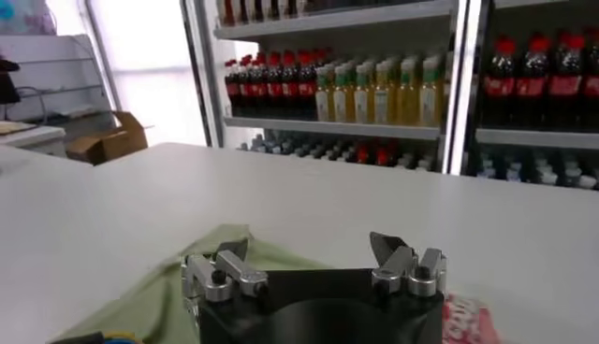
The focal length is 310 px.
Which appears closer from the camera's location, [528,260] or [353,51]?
[528,260]

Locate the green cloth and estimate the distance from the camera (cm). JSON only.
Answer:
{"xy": [164, 290], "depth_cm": 31.0}

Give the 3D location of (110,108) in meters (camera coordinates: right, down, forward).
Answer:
(-1.757, -0.615, 2.821)

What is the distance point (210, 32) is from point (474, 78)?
1739 mm

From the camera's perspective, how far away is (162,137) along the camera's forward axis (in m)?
2.66

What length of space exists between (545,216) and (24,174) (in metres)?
0.95

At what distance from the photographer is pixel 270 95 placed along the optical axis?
1214 millimetres

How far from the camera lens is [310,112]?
117.5 centimetres

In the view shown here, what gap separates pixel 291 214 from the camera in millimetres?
429

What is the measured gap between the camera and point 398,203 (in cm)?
42.7

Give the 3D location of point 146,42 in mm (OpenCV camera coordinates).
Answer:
(-1185, -1012, 2336)

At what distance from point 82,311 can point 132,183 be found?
32.2cm

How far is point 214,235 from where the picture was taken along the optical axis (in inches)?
15.76

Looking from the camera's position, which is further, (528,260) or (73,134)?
(73,134)

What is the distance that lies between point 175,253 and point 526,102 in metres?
0.94

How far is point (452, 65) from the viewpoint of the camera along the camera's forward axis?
31.58 inches

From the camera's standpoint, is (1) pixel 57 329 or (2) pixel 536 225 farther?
(2) pixel 536 225

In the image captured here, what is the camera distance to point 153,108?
2.58 m
